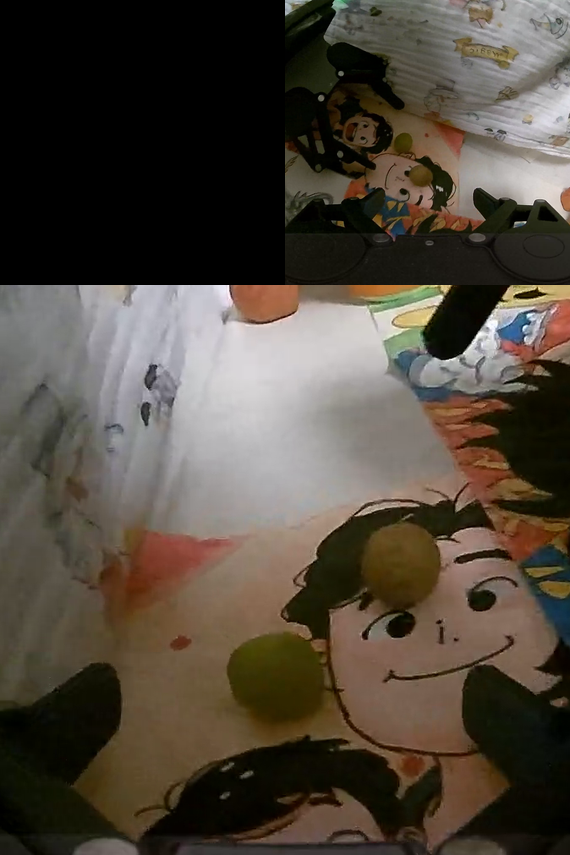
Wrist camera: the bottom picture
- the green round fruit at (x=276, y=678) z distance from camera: 17.6cm
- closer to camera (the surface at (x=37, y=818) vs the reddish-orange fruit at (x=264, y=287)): the surface at (x=37, y=818)
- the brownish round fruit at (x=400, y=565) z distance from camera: 19.5cm
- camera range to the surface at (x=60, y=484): 15.9cm
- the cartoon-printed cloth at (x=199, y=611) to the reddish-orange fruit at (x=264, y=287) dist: 34.6cm
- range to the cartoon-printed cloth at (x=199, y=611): 22.9cm
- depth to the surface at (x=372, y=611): 20.9cm
